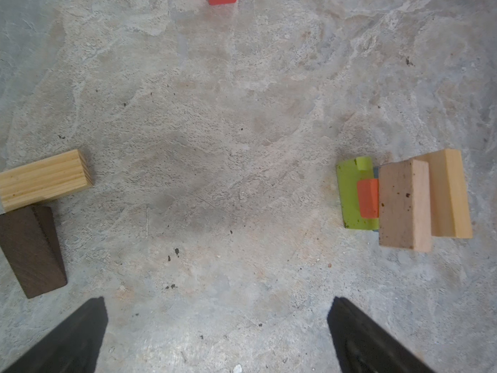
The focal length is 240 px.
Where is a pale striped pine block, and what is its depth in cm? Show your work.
Pixel: (43, 178)
Opposite edges: (37, 161), (49, 200)
Apparent size = √((49 − 37)² + (200 − 161)²) = 41 px
Actual size ≈ 3.0 cm
Depth = focal length × actual size / apparent size = 240 × 3.0 / 41 = 17.6 cm
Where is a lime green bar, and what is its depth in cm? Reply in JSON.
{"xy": [348, 197], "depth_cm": 22.4}
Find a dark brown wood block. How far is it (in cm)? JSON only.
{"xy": [29, 250], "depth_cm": 17.6}
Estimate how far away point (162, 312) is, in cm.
19.7
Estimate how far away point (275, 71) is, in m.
0.248
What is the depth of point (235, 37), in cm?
24.7
